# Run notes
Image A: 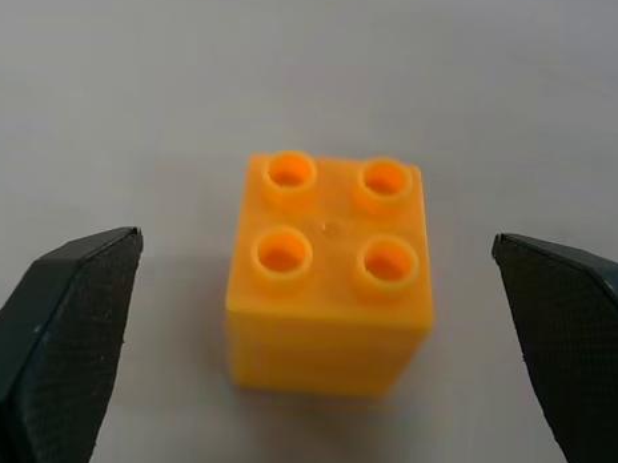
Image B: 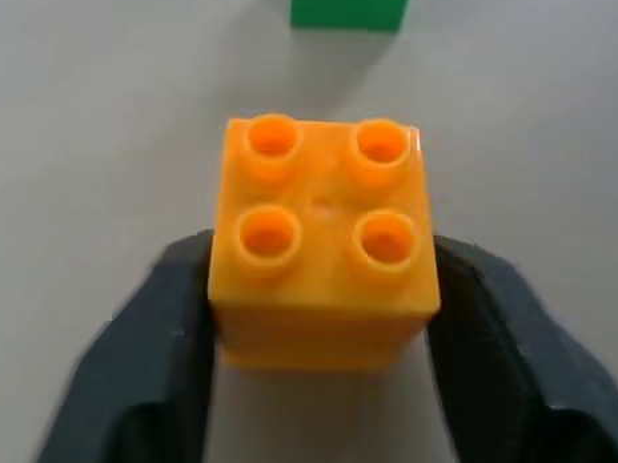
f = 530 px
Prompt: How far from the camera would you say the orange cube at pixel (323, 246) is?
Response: ~7.8 centimeters

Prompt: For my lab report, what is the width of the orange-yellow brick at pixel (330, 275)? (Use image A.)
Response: ~3.3 centimeters

